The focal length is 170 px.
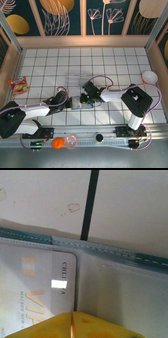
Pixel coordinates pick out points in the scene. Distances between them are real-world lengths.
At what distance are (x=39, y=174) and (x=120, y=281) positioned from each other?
0.068 m

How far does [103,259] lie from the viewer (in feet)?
0.262

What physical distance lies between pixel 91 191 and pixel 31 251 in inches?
1.72

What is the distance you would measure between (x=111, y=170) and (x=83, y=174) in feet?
0.043

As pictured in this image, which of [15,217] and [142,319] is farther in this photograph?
[15,217]

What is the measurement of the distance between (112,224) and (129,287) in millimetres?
29

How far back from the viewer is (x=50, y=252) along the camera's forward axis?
0.289ft

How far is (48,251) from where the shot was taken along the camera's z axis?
0.088 metres

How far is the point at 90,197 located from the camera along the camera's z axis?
0.080 metres

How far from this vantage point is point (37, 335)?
0.221 ft

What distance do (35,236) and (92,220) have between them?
1.42 inches

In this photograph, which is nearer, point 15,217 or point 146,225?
point 146,225

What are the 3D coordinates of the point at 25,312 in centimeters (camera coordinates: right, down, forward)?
(-3.5, 3.5, 10.0)

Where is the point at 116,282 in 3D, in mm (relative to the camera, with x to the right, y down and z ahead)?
(14, 13, 79)

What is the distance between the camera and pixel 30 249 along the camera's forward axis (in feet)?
0.301

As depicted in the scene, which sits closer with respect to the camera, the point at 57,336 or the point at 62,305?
the point at 57,336

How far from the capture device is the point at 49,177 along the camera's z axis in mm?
88

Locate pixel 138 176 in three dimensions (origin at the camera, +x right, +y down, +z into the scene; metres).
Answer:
(0.021, -0.030, 0.070)

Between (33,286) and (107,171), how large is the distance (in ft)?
0.227

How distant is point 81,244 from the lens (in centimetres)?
8.5

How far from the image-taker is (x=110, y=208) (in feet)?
0.253
